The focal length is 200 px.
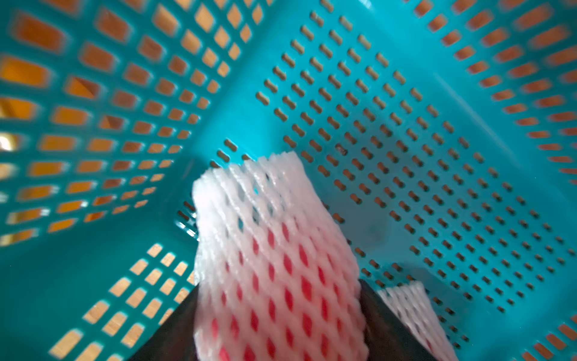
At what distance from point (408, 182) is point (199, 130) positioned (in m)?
0.148

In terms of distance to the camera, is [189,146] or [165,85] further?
[189,146]

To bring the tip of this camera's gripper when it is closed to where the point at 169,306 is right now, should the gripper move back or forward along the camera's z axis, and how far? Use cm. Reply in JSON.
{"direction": "forward", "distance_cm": 3.5}

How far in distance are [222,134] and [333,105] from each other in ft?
0.253

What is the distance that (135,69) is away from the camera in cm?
8.3

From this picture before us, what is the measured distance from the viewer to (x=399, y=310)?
135mm

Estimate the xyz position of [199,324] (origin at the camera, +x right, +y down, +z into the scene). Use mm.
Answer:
(-30, 50, 73)

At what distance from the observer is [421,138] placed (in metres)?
0.135

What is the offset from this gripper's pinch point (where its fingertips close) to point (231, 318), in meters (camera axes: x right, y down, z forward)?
(-0.018, -0.005, -0.025)

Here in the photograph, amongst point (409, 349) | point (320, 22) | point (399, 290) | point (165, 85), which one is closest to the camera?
point (409, 349)

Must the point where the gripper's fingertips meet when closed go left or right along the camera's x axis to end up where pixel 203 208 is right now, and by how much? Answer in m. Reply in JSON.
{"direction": "left", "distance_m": 0.036}

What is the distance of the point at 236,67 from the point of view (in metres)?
0.125

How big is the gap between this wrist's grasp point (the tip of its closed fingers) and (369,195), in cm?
8.8

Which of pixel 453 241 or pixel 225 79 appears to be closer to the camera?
pixel 225 79

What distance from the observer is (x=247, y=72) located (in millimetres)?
130

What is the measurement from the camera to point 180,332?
0.236ft

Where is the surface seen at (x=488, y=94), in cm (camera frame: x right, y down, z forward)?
(12.3, -4.5, 12.0)

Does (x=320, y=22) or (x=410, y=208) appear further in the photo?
(x=410, y=208)

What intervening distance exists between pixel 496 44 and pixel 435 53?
2.6 cm

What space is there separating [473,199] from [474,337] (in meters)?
0.113

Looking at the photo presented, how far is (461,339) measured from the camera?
0.547ft

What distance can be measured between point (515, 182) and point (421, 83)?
9.4 centimetres

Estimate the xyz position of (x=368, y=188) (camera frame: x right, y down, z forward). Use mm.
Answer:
(62, 8, 145)

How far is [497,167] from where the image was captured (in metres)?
0.138

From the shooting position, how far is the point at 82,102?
0.075m

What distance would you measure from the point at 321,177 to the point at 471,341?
182 millimetres

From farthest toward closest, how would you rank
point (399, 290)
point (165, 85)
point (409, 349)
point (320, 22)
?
point (399, 290) > point (320, 22) > point (165, 85) > point (409, 349)
